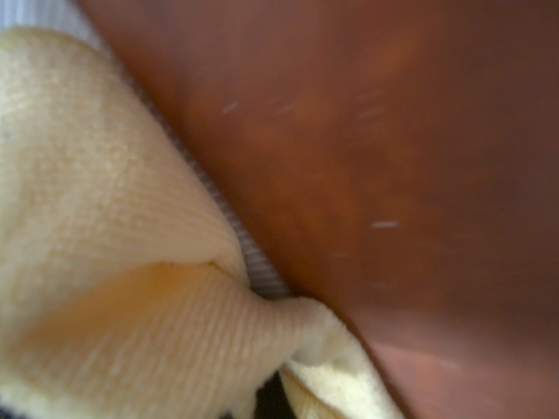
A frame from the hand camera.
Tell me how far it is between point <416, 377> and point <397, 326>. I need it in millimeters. 22
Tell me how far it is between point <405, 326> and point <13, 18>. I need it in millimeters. 132
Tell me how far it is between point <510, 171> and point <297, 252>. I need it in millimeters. 45
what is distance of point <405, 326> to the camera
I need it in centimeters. 7.0
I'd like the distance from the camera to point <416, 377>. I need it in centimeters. 8.0
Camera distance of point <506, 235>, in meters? 0.049
